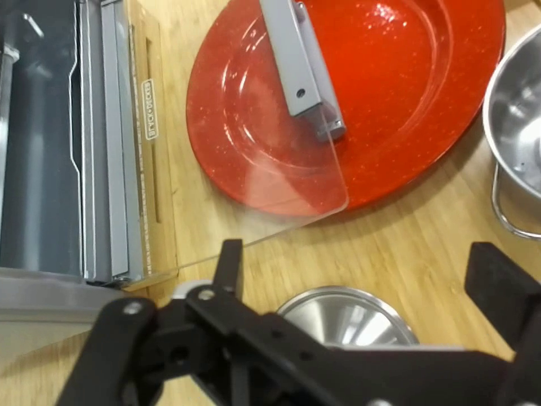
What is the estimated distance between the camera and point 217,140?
13.78 inches

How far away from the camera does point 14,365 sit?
412 mm

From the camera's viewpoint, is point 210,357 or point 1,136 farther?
point 1,136

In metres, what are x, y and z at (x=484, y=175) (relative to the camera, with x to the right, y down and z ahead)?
(0.137, -0.017, 0.260)

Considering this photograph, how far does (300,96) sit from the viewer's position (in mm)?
281

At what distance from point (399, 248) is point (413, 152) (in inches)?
2.55

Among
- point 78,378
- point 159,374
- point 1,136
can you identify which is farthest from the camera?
point 1,136

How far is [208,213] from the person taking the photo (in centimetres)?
35.6

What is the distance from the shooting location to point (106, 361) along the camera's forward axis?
8.9cm

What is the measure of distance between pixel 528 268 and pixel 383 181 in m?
0.10

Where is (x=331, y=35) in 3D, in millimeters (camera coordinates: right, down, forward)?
(52, -142, 351)

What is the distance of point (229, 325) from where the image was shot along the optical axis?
98 mm

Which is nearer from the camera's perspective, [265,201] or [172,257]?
[265,201]

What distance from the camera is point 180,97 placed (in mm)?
414

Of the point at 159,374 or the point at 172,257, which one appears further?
the point at 172,257

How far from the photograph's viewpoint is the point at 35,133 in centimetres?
41.0

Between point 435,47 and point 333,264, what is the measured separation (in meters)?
0.17

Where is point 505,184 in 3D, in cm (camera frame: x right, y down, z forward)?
(14.6, -1.1, 25.3)

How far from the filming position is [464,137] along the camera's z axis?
0.896 feet

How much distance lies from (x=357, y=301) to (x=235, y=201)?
118mm

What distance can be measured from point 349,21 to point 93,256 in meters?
0.27

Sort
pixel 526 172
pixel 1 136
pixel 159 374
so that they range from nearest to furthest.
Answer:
pixel 159 374 → pixel 526 172 → pixel 1 136

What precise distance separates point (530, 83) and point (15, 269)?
0.31 meters
